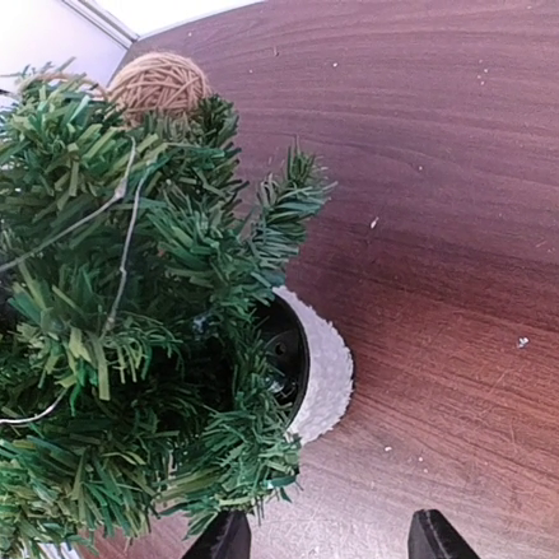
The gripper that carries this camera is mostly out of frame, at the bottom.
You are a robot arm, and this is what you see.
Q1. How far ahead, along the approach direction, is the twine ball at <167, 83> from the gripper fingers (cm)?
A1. Approximately 12.6 centimeters

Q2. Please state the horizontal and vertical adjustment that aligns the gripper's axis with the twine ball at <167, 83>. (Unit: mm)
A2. Left by 70 millimeters, then up by 109 millimeters

